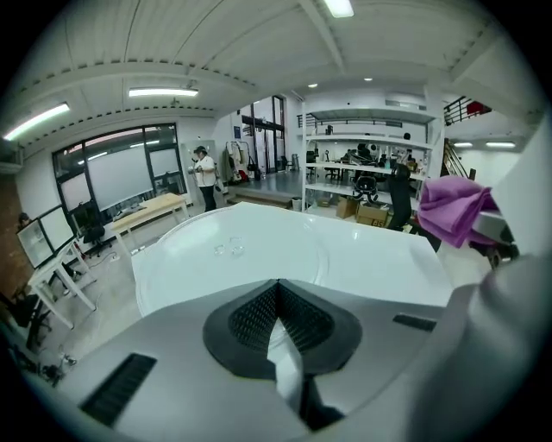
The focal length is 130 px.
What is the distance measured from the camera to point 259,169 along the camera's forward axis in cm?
524.3

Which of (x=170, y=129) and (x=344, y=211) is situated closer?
(x=344, y=211)

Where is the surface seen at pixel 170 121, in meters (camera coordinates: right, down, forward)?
(-2.965, -2.699, 2.525)

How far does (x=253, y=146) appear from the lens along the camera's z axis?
5.23 m

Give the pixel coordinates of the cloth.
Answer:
(453, 211)

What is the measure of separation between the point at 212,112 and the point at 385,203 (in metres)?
5.09

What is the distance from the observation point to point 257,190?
379.8 centimetres

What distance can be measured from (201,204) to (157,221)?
4.417 ft

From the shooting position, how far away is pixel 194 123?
306.0 cm

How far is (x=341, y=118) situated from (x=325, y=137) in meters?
0.74

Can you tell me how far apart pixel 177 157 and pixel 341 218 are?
4571 millimetres

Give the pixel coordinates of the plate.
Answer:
[250, 250]

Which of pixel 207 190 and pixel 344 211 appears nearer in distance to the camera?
pixel 344 211

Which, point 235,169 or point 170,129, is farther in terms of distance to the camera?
point 235,169

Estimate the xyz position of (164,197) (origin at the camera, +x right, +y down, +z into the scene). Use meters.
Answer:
(-1.863, -0.338, 1.762)

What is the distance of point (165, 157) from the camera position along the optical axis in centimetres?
286.9

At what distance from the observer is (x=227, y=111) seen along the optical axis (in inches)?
126.46

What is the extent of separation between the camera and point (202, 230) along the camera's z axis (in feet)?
0.81

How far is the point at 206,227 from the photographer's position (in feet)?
0.84
